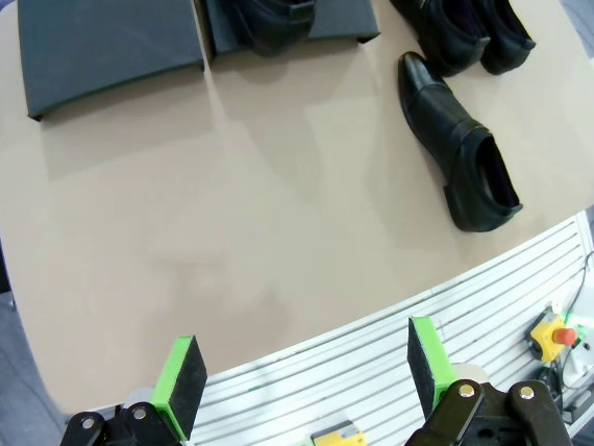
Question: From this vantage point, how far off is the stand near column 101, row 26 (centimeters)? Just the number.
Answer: 34.8

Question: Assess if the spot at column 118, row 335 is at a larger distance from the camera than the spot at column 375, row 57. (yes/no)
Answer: No

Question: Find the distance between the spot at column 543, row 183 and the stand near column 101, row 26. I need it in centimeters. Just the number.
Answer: 70.4

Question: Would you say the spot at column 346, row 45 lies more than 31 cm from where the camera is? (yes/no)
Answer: Yes

